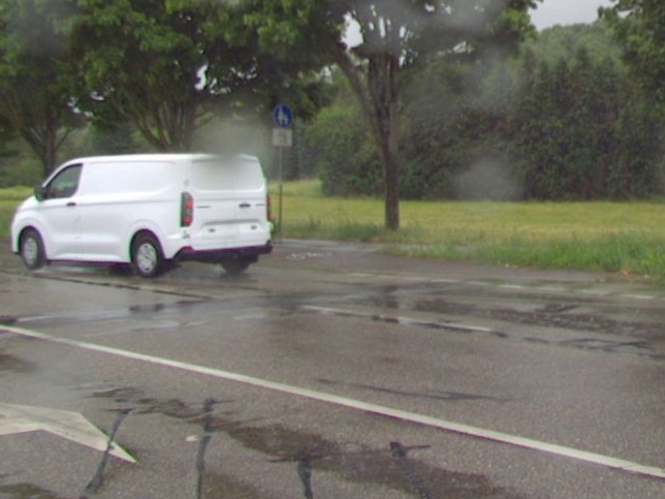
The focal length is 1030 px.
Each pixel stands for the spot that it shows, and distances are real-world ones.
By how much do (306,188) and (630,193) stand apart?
4043 centimetres

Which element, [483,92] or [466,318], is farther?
[483,92]

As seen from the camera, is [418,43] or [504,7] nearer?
[504,7]

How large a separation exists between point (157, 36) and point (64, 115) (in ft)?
34.6

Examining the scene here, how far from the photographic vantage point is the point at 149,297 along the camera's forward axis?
1670 centimetres

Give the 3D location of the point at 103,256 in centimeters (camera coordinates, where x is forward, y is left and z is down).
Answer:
(1734, 361, 9)

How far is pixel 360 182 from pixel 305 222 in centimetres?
5603

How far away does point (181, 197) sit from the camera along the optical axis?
52.6 ft

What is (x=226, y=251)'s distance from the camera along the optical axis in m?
15.6

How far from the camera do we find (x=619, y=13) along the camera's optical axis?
19.9m

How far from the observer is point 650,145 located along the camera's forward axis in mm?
54164

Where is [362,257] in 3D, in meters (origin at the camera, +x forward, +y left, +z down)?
(20.25, -0.62, 0.15)

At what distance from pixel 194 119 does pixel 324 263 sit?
13.9m

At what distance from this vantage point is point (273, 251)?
16069mm

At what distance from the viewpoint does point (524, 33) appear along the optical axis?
23850mm

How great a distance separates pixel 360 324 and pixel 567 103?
166 ft

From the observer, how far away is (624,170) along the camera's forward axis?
5350cm

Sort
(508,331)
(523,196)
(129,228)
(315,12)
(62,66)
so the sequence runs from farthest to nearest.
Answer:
(523,196) → (62,66) → (315,12) → (129,228) → (508,331)

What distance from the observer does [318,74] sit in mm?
33421

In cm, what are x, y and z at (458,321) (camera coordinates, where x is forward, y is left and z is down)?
(1103, -136, 75)

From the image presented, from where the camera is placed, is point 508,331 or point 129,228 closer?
point 508,331

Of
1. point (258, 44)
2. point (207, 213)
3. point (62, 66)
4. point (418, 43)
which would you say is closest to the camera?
point (207, 213)

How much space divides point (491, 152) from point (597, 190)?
9.30 meters
